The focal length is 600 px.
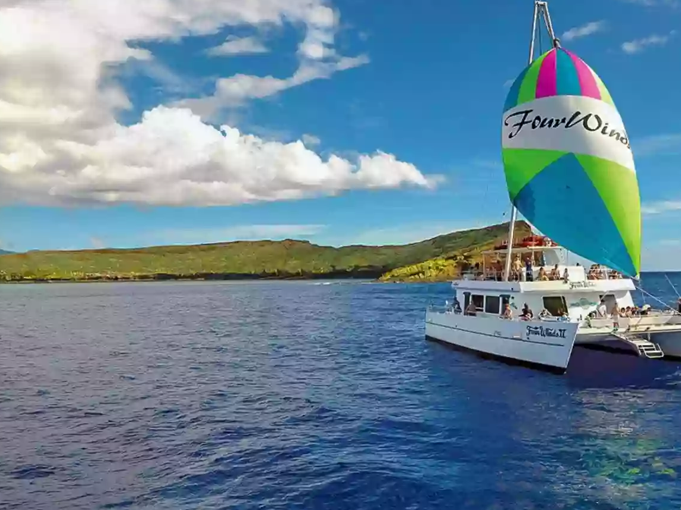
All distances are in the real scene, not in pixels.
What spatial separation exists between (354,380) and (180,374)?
32.1 ft

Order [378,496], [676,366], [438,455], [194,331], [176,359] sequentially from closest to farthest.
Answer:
[378,496] → [438,455] → [676,366] → [176,359] → [194,331]

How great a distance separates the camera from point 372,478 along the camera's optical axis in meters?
15.7

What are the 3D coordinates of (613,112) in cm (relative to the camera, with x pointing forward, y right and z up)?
(3113, 1416, 736)

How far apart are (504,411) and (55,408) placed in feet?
59.4

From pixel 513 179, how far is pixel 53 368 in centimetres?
2897

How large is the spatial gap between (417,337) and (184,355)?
18.3 m

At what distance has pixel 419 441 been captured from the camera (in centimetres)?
1917

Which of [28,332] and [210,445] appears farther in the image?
[28,332]

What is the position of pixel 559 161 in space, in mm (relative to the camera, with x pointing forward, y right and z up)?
(30627, 11161, 4750)

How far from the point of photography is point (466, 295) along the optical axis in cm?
3811

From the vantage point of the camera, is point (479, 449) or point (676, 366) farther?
point (676, 366)

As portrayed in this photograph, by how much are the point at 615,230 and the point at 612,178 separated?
8.57 feet

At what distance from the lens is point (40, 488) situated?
1551cm

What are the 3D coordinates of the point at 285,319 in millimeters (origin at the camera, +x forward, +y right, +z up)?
(68127, -6224, -7335)

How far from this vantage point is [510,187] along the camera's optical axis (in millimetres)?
34251

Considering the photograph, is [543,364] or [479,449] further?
[543,364]

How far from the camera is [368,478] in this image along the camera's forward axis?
15.7m

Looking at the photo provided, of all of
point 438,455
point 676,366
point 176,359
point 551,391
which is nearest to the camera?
point 438,455

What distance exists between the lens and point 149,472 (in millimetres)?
16584

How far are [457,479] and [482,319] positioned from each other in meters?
18.6

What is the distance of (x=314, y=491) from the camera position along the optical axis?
1487 cm

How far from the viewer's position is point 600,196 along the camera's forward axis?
2980 cm
